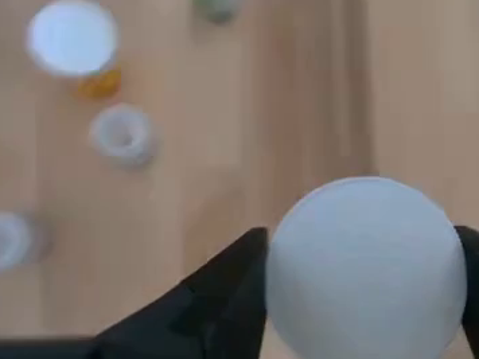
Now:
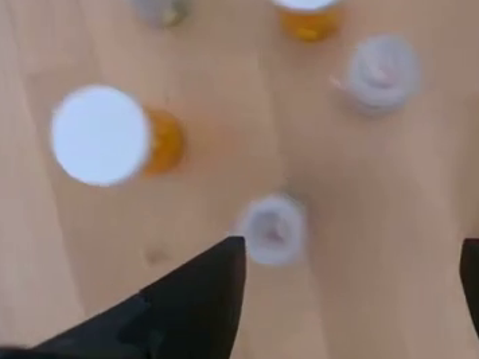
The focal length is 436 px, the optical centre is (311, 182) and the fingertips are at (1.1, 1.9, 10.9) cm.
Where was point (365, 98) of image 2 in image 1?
[102, 149]
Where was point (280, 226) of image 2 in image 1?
out of view
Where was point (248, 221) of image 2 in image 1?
out of view
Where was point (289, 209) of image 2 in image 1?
[11, 224]
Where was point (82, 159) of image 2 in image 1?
out of view
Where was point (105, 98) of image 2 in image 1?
out of view
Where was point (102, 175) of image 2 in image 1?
out of view
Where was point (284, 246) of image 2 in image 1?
[1, 254]
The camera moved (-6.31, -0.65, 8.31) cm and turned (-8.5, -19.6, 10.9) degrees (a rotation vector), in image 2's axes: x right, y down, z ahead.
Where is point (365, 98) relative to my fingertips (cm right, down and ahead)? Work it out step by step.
Same point in image 1: (102, 149)
Lens distortion: small
Without the rotation = (102, 149) rotated by (8.5, 19.6, -10.9) degrees = (255, 113)
Shift in x = 255 - 365 = -110 px
Pixels from centre = 255 - 311 = -56 px
Depth = (focal length * move right - pixels from centre * move ahead) / shift = (436 * (-6.31) - (-56) * 8.31) / (-110) = (-2751.16 - (-465.36)) / (-110) = -2285.8 / (-110) = 20.8 cm
Right of the camera = (x - centre x) * depth / focal length = (365 - 311) * 20.8 / 436 = 2.6 cm
Down from the camera = (y - centre y) * depth / focal length = (98 - 182) * 20.8 / 436 = -4.0 cm
Offset = (right, down, depth) - fingertips = (2.6, -4.0, 20.8) - (1.1, 1.9, 10.9) = (1.5, -5.9, 9.9) cm
If I closed now, would that point be between the fingertips? no
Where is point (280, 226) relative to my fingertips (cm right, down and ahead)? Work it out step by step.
Same point in image 1: out of view, so can't triangulate
Depth by eye ~ 20.1 cm
Right of the camera = (x - centre x) * depth / focal length = (280 - 311) * 20.1 / 436 = -1.4 cm
Down from the camera = (y - centre y) * depth / focal length = (226 - 182) * 20.1 / 436 = 2.0 cm
Offset = (right, down, depth) - fingertips = (-1.4, 2.0, 20.1) - (1.1, 1.9, 10.9) = (-2.5, 0.1, 9.2) cm
If I closed now, would that point be between the fingertips? no
